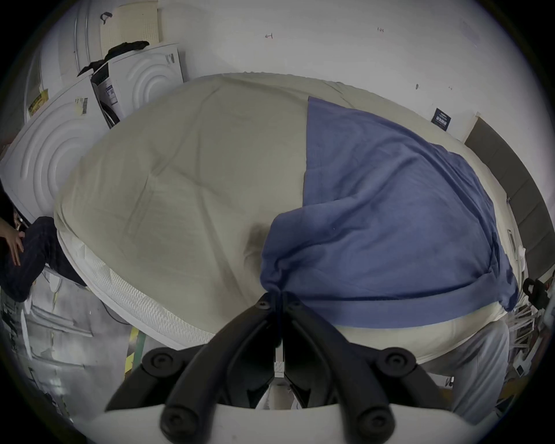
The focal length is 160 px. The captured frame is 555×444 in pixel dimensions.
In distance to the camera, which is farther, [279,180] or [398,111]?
[398,111]

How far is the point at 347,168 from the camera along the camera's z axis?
210 mm

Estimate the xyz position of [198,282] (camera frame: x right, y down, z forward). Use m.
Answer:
(-0.070, 0.053, 0.128)

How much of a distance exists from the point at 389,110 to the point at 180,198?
74.8cm

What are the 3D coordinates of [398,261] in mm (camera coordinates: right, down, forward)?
(135, 44, 149)

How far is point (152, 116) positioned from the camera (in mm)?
336

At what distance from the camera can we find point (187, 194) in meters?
0.175

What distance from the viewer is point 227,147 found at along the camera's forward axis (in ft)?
0.742

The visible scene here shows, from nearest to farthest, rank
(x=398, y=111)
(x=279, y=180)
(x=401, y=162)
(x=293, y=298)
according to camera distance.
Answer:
1. (x=293, y=298)
2. (x=279, y=180)
3. (x=401, y=162)
4. (x=398, y=111)

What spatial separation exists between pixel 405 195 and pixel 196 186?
0.286 meters

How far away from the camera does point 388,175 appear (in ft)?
0.676

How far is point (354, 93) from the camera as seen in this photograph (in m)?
0.516

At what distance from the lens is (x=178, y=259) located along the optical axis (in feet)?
0.447

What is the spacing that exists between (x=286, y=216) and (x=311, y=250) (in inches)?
1.63

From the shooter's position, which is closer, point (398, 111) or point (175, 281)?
point (175, 281)

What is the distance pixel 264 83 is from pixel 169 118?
0.377 metres

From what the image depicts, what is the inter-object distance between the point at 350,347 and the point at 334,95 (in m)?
0.646

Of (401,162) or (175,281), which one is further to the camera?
(401,162)

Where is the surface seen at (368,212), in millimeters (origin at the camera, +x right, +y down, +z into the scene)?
(107, -12, 174)

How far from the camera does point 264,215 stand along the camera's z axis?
16.6cm

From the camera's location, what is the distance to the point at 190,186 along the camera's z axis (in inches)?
7.18

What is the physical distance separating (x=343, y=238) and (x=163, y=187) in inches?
8.95

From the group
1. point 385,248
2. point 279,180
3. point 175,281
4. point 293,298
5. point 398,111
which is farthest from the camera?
point 398,111
